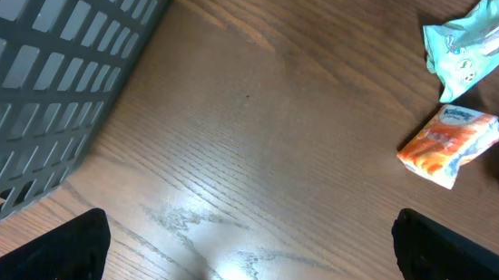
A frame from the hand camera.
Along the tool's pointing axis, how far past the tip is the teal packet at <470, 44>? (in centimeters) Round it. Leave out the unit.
20
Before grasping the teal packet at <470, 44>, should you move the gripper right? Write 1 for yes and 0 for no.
1
